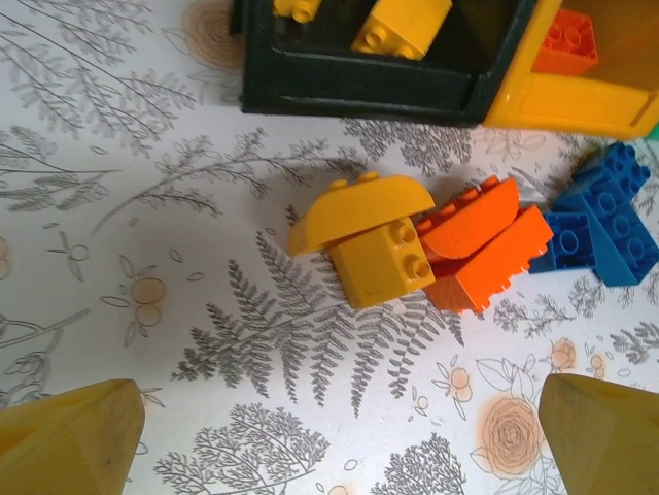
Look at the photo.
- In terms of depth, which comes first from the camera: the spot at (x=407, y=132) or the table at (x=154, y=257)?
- The table at (x=154, y=257) is closest.
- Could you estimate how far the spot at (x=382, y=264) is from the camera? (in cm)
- It's 17.5cm away.
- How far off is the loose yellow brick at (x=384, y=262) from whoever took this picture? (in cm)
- It's 17.5cm away.
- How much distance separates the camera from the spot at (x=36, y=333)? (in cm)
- The spot at (x=36, y=333) sits about 15.1cm away.
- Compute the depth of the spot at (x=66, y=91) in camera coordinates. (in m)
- 0.168m, roughly.
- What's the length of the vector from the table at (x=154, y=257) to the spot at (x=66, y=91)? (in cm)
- About 8.0cm, straight-line.
